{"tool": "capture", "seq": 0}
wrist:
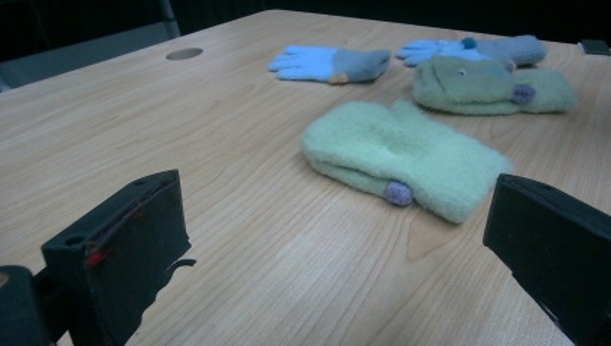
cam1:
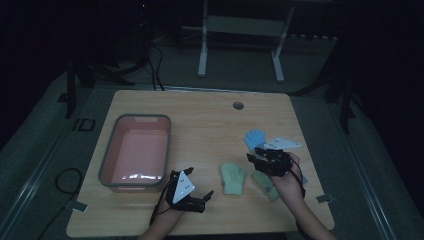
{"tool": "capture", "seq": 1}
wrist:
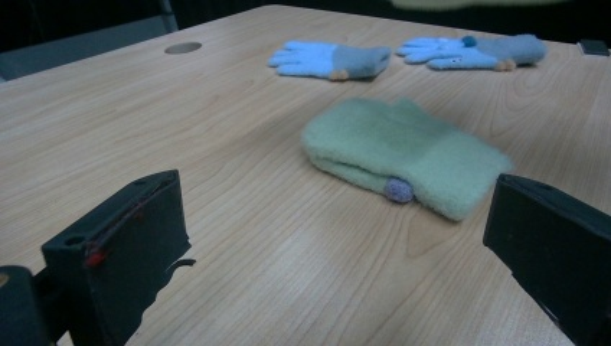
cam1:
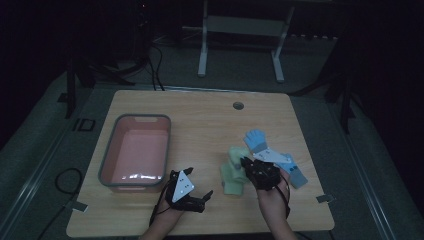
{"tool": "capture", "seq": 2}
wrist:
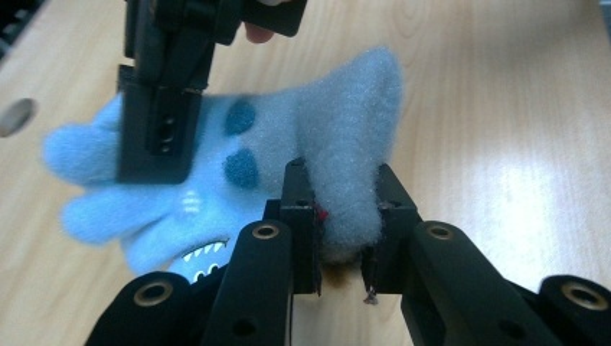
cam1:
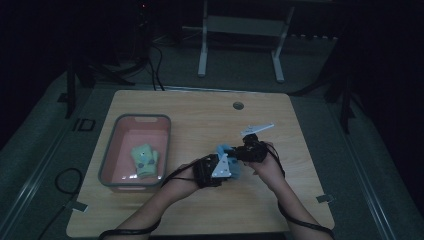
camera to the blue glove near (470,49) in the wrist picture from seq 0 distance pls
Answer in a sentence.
The depth is 329 millimetres.
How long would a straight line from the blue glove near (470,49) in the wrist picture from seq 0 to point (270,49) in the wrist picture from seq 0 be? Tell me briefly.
Roughly 239 millimetres.
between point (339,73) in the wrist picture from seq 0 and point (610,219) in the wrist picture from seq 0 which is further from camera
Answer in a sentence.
Point (339,73) in the wrist picture from seq 0 is the more distant one.
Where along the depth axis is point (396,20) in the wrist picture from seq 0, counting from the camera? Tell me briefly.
525 millimetres, roughly.
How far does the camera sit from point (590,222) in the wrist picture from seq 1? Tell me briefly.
64 millimetres.
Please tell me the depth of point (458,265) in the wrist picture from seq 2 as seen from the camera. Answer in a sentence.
It's about 61 millimetres away.
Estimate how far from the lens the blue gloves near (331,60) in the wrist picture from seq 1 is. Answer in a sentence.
Its depth is about 324 millimetres.
